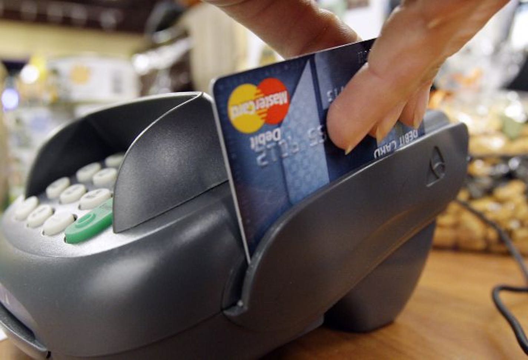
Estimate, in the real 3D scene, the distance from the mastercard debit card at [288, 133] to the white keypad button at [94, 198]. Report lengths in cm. Around 6.5 centimetres.
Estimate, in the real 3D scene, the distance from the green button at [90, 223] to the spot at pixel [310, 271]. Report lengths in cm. Around 6.2 centimetres.
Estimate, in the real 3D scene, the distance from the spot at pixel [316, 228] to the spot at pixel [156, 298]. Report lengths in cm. Around 4.6 centimetres.
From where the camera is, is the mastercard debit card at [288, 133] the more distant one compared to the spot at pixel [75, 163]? No.
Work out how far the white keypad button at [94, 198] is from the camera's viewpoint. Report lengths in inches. The camera is 8.3 inches from the white keypad button at [94, 198].
